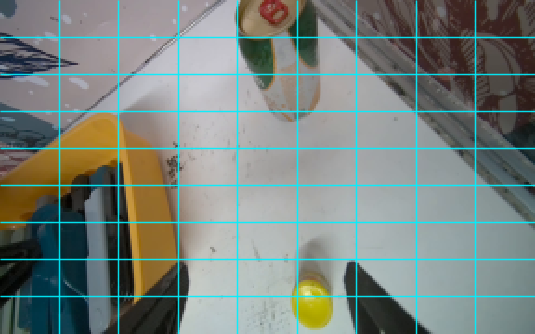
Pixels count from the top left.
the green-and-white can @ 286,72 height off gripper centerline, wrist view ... 8.2 centimetres up
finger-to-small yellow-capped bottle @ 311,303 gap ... 8.7 centimetres
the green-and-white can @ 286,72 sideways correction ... 1.5 centimetres right
